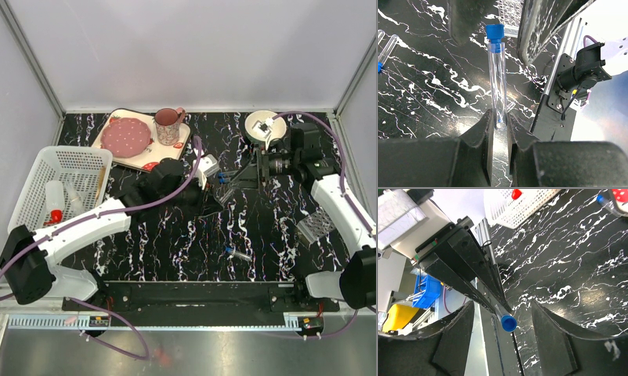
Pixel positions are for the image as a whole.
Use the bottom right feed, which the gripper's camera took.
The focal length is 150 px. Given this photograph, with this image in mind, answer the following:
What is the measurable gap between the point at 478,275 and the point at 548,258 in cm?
31.8

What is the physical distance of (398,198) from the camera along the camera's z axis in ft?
0.325

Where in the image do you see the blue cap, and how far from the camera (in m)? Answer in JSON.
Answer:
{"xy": [508, 323], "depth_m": 0.138}

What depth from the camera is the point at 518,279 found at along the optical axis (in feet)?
1.662

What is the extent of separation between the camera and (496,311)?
0.625 ft

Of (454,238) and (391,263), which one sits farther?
(391,263)

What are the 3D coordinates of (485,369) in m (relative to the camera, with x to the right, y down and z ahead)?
(-0.061, 0.270, 0.480)

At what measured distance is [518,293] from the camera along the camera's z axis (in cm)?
48.6

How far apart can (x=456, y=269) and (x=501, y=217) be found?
418mm

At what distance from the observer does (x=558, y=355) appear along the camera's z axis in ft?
0.245

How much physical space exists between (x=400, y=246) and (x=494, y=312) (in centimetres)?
12.9

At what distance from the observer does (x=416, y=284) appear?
1.012 meters

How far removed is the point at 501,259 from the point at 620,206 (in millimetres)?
389

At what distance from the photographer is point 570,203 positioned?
0.455 meters

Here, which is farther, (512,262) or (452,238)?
(512,262)

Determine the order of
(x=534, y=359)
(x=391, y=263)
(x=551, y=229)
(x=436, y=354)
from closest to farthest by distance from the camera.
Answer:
(x=436, y=354)
(x=534, y=359)
(x=551, y=229)
(x=391, y=263)

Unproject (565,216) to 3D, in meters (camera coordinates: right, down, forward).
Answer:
(0.182, -0.203, 0.453)

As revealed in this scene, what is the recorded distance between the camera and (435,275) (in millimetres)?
160
